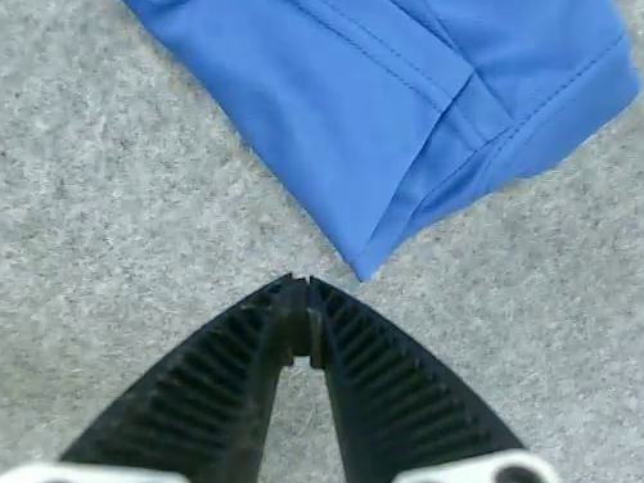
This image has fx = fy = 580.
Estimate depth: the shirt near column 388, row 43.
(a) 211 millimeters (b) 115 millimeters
a
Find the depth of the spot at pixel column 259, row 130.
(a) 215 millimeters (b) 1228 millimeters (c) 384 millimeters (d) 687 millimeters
a
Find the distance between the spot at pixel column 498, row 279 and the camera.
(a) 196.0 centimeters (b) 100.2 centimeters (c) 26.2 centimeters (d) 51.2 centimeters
c
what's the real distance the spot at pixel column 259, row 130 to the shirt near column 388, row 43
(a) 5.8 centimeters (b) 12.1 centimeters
a
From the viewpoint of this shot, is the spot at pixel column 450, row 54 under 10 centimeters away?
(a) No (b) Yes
a
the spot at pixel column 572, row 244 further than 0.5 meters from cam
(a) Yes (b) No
b
